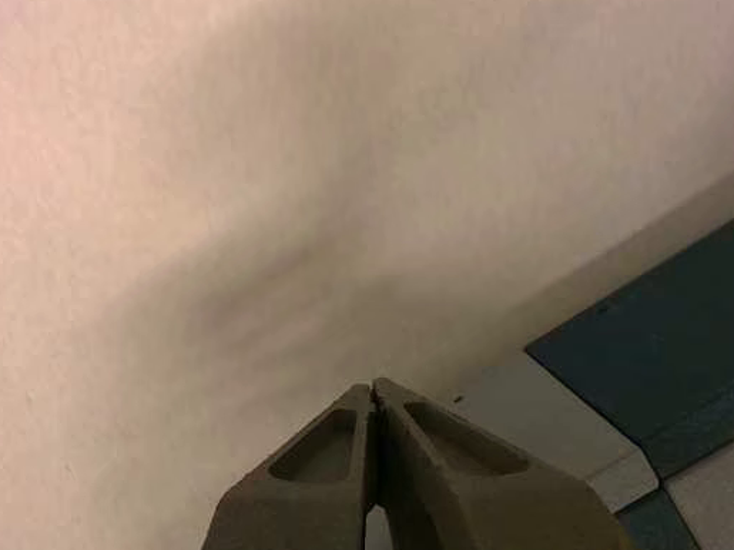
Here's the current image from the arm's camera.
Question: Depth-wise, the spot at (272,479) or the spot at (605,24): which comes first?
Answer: the spot at (272,479)

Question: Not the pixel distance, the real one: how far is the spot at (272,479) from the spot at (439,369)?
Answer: 4.9 inches

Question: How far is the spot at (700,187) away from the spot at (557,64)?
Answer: 2.4 inches

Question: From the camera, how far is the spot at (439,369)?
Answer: 8.1 inches

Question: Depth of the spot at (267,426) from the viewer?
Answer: 8.1 inches

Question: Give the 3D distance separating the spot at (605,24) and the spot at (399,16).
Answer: 2.4 inches

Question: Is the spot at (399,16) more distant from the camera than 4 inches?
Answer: yes

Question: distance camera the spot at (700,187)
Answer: 8.0 inches

